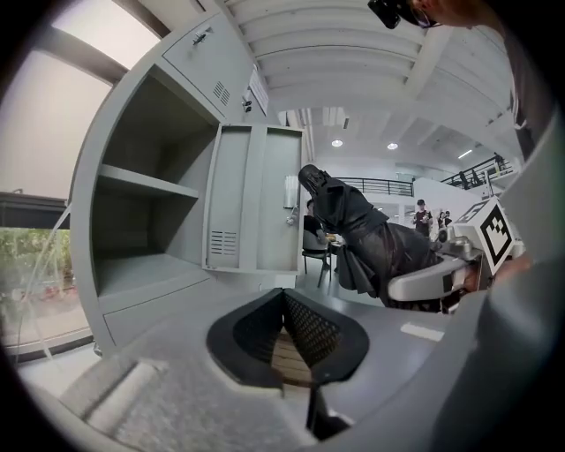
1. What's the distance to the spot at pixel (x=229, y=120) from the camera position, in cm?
34.8
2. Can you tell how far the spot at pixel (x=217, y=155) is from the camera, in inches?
12.9
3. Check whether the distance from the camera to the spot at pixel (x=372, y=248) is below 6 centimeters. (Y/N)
N
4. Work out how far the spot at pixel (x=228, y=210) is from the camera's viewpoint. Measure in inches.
13.0
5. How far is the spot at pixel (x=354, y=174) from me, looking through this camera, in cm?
499.0
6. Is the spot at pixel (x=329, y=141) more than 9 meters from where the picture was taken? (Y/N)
N
